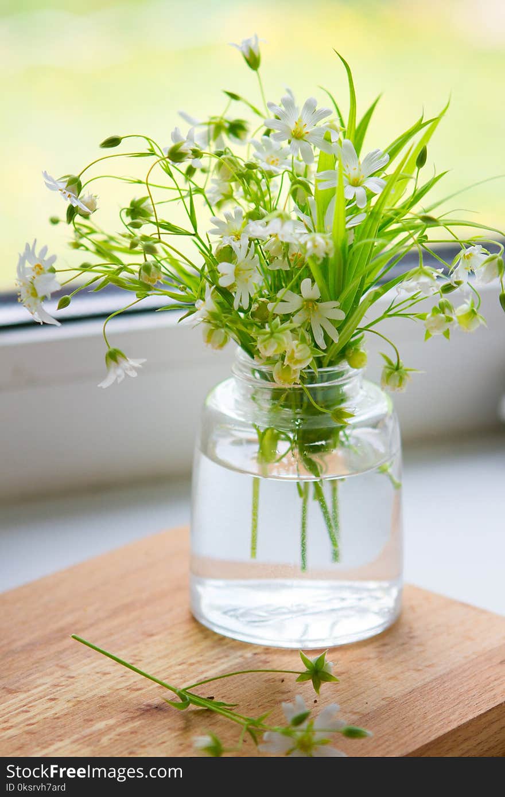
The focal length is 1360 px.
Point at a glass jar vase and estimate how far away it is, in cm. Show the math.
Location: (296, 510)
Endpoints: (296, 646), (308, 371)
Size in pixels = √((308 − 296)² + (646 − 371)²) = 275 px
Physical size ≈ 11.5 cm
Distance = focal length × physical size ÷ size in pixels = 1360 × 11.5 ÷ 275 = 56.9 cm
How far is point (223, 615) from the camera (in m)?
0.588
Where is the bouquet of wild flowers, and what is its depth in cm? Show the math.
Location: (277, 251)
Endpoints: (49, 187), (504, 299)
Size in pixels = √((504 − 49)² + (299 − 187)²) = 469 px
Physical size ≈ 17.9 cm
Distance = focal length × physical size ÷ size in pixels = 1360 × 17.9 ÷ 469 = 51.9 cm
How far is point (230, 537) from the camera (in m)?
0.576
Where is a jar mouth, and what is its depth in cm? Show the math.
Location: (310, 375)
Endpoints: (232, 371), (360, 375)
Size in pixels = √((360 − 232)² + (375 − 371)²) = 128 px
Physical size ≈ 5.2 cm
Distance = focal length × physical size ÷ size in pixels = 1360 × 5.2 ÷ 128 = 55.2 cm
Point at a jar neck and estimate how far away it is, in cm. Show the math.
Location: (312, 382)
Endpoints: (234, 374), (360, 388)
Size in pixels = √((360 − 234)² + (388 − 374)²) = 127 px
Physical size ≈ 5.2 cm
Distance = focal length × physical size ÷ size in pixels = 1360 × 5.2 ÷ 127 = 55.7 cm
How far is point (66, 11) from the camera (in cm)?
75.1
